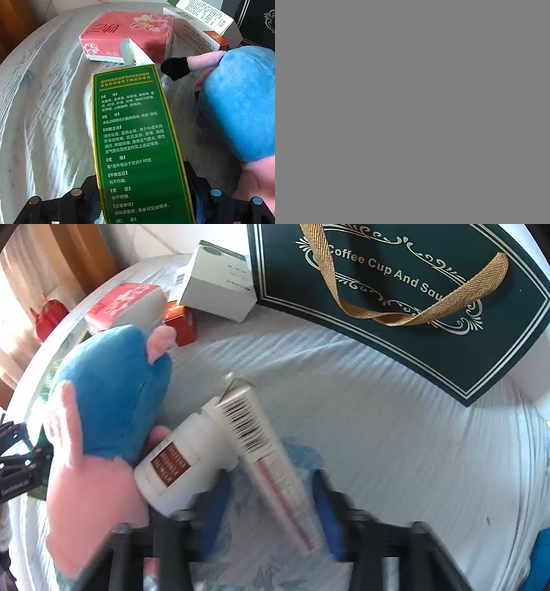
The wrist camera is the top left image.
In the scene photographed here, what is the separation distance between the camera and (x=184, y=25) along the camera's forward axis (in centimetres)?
20.6

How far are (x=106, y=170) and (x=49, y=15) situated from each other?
0.576 meters

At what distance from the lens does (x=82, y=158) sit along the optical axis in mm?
143

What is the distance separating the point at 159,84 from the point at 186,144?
0.070 metres

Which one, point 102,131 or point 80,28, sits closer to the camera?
point 102,131

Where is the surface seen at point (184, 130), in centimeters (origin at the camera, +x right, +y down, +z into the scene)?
(4.9, 1.8, 14.9)

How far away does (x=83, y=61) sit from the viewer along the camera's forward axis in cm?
21.0

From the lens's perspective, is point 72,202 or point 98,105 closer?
point 72,202

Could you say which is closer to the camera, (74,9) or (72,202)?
(72,202)

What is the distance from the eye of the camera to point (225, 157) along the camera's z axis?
5.16 inches

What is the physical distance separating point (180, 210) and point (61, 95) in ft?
0.625

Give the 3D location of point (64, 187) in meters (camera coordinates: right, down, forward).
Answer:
(-0.078, 0.077, 0.130)

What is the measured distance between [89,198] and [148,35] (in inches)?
6.55

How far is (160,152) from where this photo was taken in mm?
87

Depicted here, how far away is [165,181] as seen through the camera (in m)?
0.078

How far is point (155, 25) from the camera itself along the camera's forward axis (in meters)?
0.167

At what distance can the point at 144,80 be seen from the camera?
4.41 inches

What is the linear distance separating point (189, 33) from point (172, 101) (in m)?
0.128

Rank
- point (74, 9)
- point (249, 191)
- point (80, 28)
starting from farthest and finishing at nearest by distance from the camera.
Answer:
point (74, 9) → point (80, 28) → point (249, 191)

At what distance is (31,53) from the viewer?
0.847ft

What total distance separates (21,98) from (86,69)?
124mm

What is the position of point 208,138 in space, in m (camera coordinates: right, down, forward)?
(0.074, 0.027, 0.142)

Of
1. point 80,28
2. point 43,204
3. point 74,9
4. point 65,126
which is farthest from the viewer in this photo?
point 74,9
